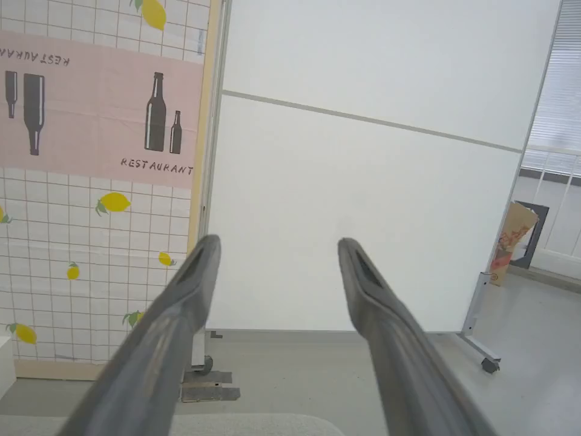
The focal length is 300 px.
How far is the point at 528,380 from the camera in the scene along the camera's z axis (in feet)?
3.785

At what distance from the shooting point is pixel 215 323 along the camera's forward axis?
106.0cm

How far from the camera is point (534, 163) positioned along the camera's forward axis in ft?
7.678

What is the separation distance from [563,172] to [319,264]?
223.9cm

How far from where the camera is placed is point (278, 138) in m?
0.948

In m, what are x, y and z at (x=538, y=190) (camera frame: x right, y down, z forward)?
(1.890, -0.210, 2.345)

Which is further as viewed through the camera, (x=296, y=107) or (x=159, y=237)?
(x=296, y=107)

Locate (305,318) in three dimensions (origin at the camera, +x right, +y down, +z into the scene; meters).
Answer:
(0.059, 0.385, 1.144)

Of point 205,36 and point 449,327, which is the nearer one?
point 205,36

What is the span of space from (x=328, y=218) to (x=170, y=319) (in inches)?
39.23

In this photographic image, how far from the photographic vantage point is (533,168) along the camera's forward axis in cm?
234.8

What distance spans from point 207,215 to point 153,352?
922 mm

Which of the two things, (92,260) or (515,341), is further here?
(515,341)

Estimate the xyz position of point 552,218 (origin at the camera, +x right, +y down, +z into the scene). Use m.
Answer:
(1.954, 0.007, 2.300)

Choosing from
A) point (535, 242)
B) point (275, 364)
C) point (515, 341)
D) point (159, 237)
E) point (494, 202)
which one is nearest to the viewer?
point (159, 237)

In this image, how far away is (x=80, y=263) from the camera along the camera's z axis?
74.1cm

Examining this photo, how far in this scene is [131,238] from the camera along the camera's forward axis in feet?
2.474

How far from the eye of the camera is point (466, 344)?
4.439ft

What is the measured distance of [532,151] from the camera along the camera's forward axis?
2.319 meters

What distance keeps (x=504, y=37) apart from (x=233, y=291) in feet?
4.176

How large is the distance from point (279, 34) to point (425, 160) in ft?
2.112

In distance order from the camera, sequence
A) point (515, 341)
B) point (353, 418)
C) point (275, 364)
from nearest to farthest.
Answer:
point (353, 418) < point (275, 364) < point (515, 341)

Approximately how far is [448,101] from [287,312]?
93.2cm
